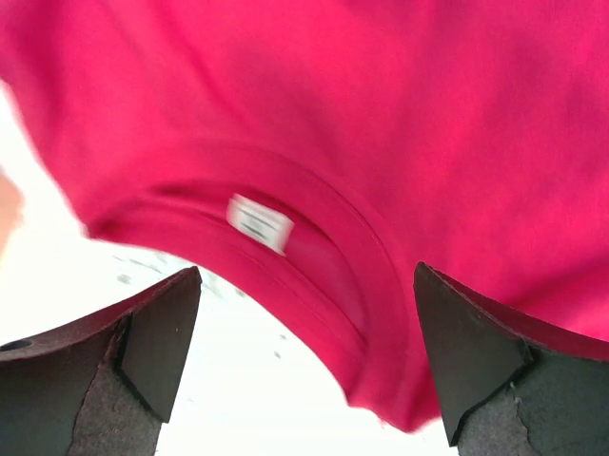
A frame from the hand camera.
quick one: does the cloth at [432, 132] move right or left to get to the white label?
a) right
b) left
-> b) left
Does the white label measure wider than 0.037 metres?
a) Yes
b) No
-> b) No
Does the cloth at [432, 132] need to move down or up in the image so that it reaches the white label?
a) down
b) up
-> a) down
